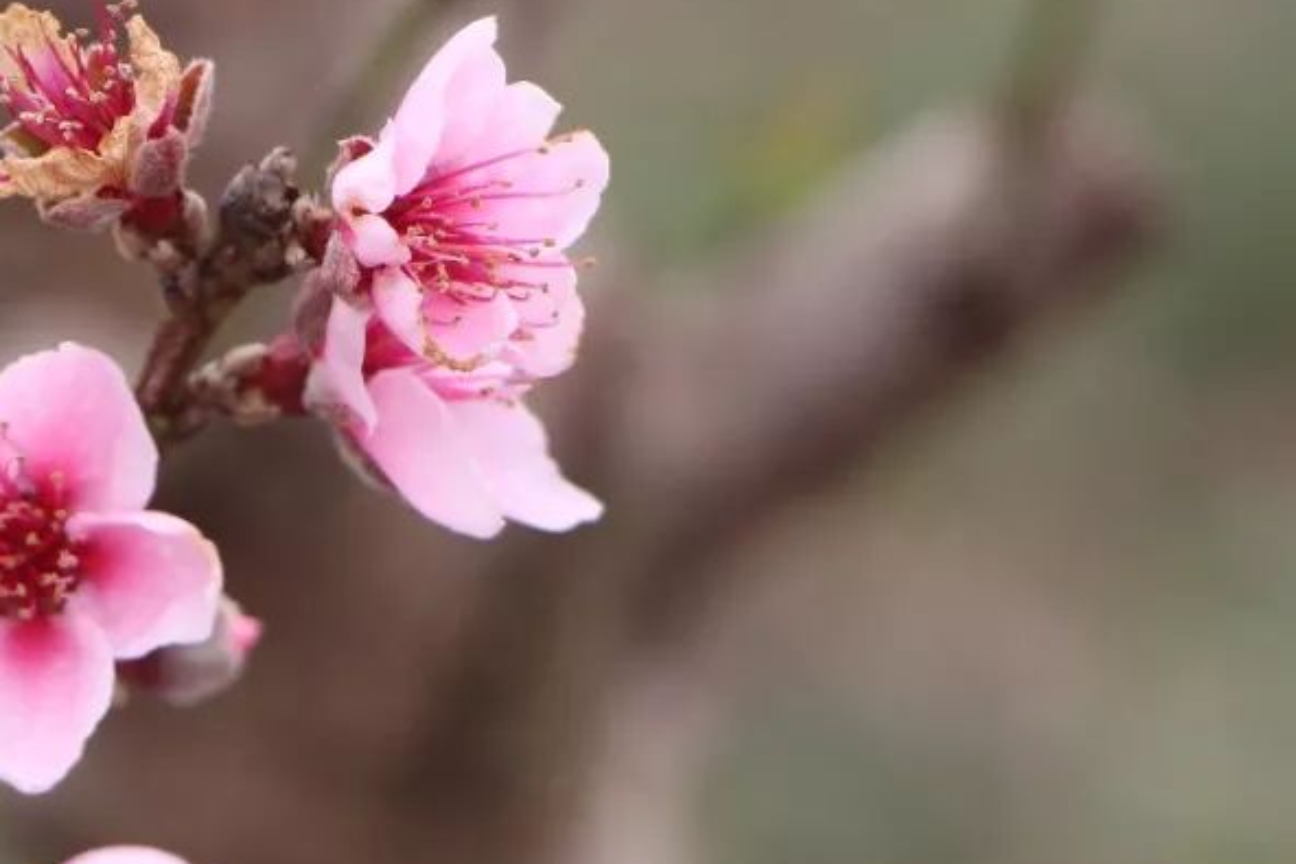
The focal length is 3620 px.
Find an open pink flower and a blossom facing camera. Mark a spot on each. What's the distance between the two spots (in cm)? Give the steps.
Open pink flower: at (7, 554), depth ≈ 29.5 cm
Blossom facing camera: at (456, 294), depth ≈ 28.9 cm
Difference in the image plane ≈ 4.2 cm
Depth difference = 29.5 − 28.9 = 0.6 cm
Distance = √(difference in the image plane² + depth difference²) = √(4.2² + 0.6²) = 4.2 cm
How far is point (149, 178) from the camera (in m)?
0.274
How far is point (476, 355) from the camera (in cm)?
28.0
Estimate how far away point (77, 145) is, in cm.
28.1
